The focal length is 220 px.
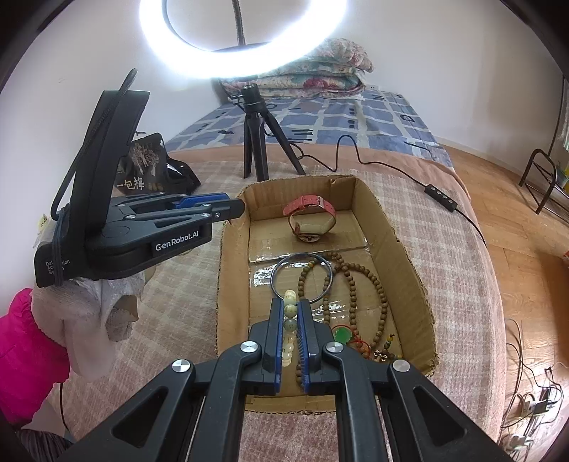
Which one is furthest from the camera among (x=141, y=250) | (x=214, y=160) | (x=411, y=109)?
(x=411, y=109)

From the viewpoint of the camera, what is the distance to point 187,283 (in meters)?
0.273

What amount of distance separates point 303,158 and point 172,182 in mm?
272

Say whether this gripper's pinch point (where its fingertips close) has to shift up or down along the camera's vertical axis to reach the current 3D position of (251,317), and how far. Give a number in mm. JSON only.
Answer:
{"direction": "down", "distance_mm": 42}

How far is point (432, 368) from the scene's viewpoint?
0.122m

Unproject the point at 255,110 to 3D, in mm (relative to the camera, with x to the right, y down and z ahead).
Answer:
(-44, -195, 266)

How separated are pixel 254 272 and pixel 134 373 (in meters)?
0.213

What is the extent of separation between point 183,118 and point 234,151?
1.848 feet

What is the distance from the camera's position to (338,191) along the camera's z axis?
0.982ft

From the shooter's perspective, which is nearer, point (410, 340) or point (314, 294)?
point (410, 340)

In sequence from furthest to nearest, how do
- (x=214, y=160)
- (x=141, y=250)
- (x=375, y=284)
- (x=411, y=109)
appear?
(x=411, y=109), (x=214, y=160), (x=375, y=284), (x=141, y=250)

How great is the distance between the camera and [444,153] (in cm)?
47.3

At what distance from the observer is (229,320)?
0.617 feet

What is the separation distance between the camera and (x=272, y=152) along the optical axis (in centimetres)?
47.5

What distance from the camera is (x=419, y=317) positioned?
16.3 cm

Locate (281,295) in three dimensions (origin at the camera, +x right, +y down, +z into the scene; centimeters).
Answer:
(-0.5, 5.5, 24.6)

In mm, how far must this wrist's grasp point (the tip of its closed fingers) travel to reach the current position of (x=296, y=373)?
100

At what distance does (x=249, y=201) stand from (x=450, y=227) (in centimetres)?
32.3

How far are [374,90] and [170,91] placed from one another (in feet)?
3.851

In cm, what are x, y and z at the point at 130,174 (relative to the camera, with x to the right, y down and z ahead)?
(-34.4, -16.1, 37.4)

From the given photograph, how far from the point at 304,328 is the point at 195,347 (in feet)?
0.615

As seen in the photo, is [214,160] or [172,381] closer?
[172,381]

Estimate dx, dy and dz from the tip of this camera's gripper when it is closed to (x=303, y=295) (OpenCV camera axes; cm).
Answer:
(1.9, 1.8, 11.3)

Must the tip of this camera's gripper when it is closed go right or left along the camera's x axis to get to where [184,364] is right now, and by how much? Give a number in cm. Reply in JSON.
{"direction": "left", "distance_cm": 3.6}

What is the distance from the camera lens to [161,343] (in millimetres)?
219

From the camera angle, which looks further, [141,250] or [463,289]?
[463,289]

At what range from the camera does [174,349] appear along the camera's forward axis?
0.703 ft
